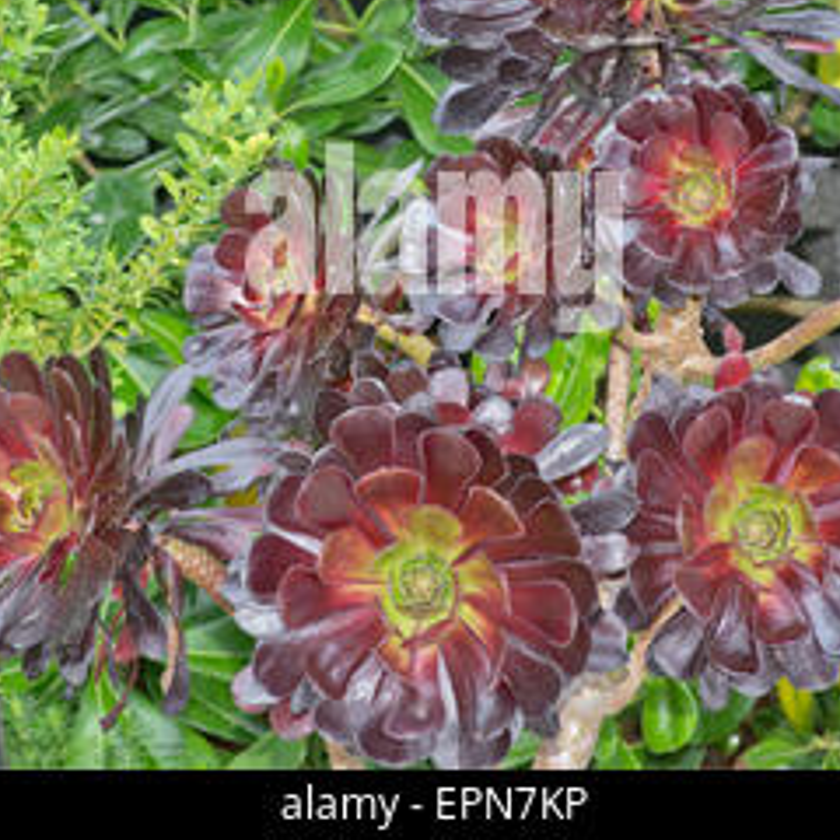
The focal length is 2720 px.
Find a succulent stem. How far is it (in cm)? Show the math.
Position in the image: (600, 705)
Endpoints: (547, 768), (680, 600)
Apparent size = √((680 - 547)² + (768 - 600)²) = 214 px
Real size ≈ 8.8 cm
Depth = focal length × real size / apparent size = 2720 × 8.8 / 214 = 111.9 cm
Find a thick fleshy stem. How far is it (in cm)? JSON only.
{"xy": [705, 365], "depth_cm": 113.1}
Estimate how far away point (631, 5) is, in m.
1.095
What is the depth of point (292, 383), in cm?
107.9
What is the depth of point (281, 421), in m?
1.117
